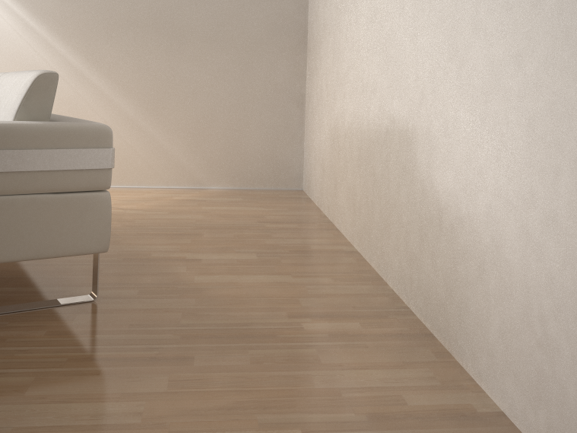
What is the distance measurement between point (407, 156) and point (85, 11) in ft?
10.2

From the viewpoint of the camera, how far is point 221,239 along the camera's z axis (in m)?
3.18

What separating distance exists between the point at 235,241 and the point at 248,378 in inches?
58.2

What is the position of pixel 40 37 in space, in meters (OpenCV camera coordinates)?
(-1.70, -1.21, 4.45)

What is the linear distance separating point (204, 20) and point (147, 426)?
3576 millimetres

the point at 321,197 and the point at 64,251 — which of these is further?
the point at 321,197

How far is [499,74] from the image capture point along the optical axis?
4.92 feet

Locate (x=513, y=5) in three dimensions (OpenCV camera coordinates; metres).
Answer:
(0.50, -0.46, 1.41)

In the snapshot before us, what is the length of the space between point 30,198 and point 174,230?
141 cm

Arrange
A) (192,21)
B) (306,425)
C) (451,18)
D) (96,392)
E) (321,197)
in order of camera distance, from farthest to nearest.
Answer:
(192,21), (321,197), (451,18), (96,392), (306,425)

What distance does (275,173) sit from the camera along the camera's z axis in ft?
15.8

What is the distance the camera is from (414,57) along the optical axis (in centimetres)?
214

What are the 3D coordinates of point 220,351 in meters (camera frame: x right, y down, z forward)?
(-0.18, 0.35, 1.86)

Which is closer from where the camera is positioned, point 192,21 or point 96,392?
point 96,392

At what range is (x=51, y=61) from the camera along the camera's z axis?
177 inches

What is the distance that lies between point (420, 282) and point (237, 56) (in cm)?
292

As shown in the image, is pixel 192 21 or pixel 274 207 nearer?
pixel 274 207

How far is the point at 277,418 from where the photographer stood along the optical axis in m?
1.51

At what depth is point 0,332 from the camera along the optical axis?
195 cm

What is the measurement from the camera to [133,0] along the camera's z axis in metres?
4.47

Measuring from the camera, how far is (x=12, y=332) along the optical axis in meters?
1.95

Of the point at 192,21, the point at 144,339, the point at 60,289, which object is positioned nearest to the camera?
the point at 144,339

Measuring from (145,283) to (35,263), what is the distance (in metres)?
0.52
